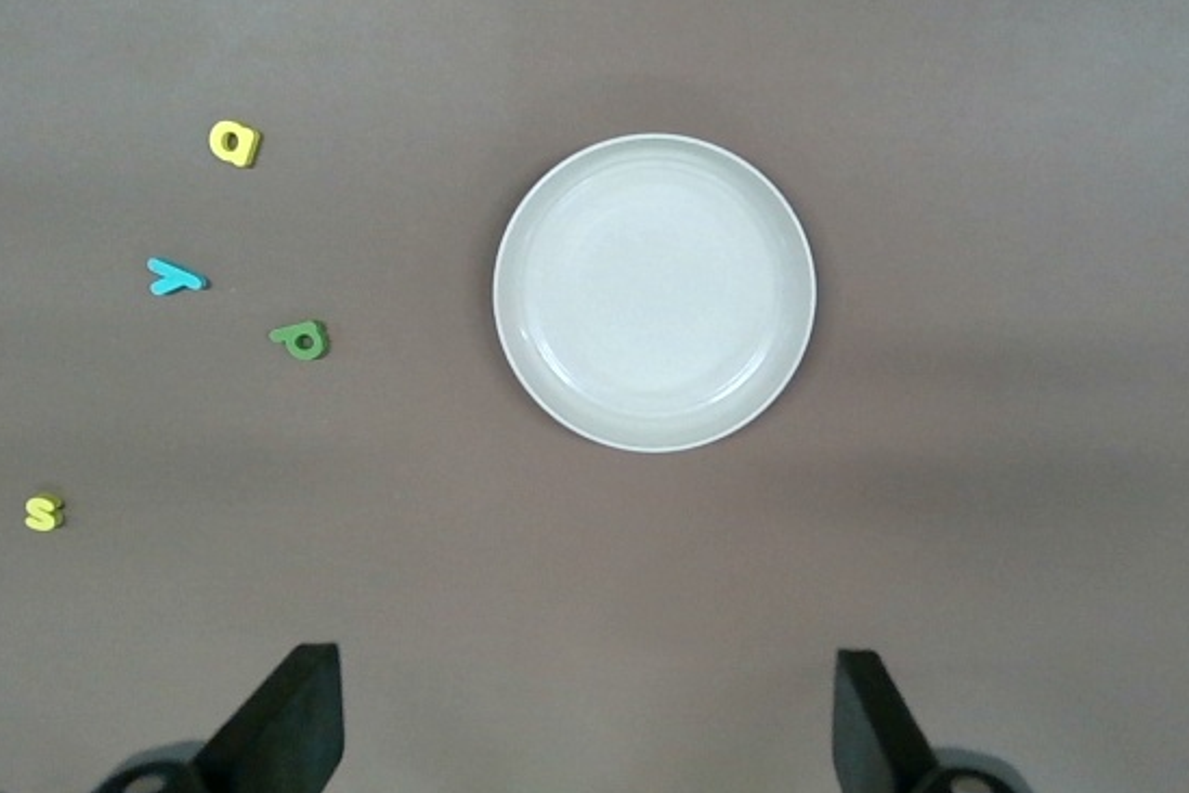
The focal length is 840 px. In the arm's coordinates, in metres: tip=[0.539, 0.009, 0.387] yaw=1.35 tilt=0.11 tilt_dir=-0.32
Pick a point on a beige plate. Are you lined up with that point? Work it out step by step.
Beige plate: pixel (655, 291)
Spot straight below the gripper: (633, 322)
Offset right in the picture ≈ 0.014 m
Offset up in the picture ≈ 0.021 m
Picture right, in the arm's axes = (cos(yaw), sin(yaw)) = (cos(1.35), sin(1.35)) = (0.219, 0.976)
Picture up, in the arm's axes = (-sin(yaw), cos(yaw)) = (-0.976, 0.219)
Move = offset right * picture right + offset up * picture up = 0.014 * (0.219, 0.976) + 0.021 * (-0.976, 0.219) = (-0.017, 0.018) m
Goal = tip + move = (0.539, 0.009) + (-0.017, 0.018) = (0.522, 0.027) m
Length of the move = sqrt((-0.017)^2 + 0.018^2) = 0.025 m
Lined up (within 0.02 m)? 0.025 >= 0.02, so no
